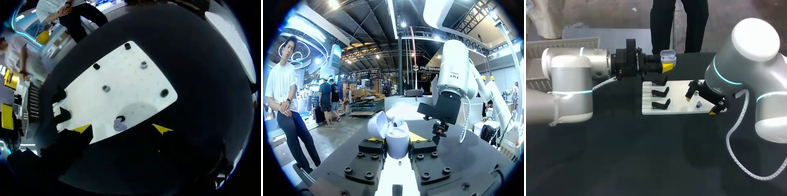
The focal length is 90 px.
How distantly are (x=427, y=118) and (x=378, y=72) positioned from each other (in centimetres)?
518.6

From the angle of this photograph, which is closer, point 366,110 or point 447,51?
point 447,51

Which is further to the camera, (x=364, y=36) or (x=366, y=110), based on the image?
(x=364, y=36)

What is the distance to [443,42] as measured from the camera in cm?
260.8

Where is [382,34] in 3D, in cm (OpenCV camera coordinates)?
(-78.0, -339.0, 343.0)

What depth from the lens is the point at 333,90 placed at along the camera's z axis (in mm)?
2047

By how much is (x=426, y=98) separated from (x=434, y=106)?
4.107 ft

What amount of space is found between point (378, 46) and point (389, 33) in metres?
1.327

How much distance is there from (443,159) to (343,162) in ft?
1.076

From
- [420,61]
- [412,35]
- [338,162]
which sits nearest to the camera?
[338,162]

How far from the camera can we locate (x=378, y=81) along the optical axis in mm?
4976

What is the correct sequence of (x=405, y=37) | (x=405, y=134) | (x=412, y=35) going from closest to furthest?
(x=405, y=134), (x=412, y=35), (x=405, y=37)

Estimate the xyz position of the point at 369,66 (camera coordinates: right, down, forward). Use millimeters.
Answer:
(-1929, -2299, 5445)

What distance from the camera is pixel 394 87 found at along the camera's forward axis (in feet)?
17.410

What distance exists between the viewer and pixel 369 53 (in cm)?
455.5

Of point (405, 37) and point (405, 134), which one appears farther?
point (405, 37)

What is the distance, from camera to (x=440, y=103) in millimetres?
194

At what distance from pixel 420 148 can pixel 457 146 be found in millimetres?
332

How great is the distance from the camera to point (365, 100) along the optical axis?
3.019 metres

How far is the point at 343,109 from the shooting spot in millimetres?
3109

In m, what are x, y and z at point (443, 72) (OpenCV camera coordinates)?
(0.125, -0.074, 0.203)

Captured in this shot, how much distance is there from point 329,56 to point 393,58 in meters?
3.970

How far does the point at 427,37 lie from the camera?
250.7 centimetres
